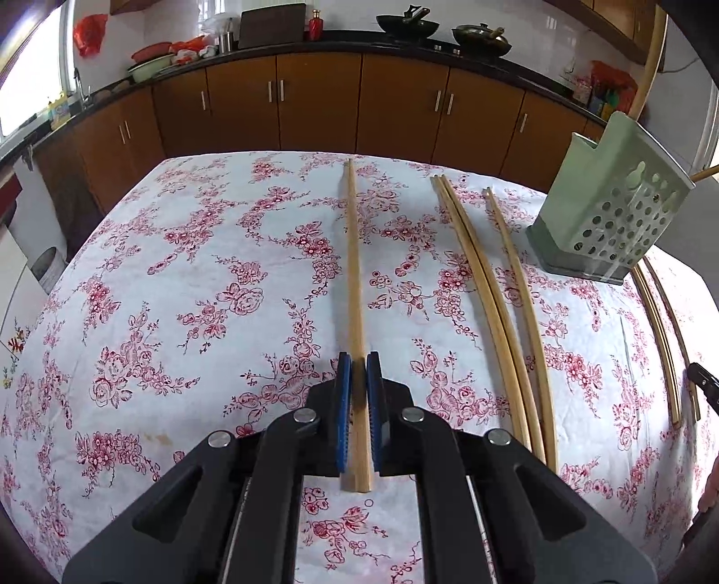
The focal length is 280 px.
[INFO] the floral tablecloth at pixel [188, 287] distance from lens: 0.15m
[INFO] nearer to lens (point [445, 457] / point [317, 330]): Point [445, 457]
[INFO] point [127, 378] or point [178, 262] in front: Point [127, 378]
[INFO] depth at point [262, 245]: 0.18m
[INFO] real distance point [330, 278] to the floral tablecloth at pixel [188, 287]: 0.09m
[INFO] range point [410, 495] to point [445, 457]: 0.06m
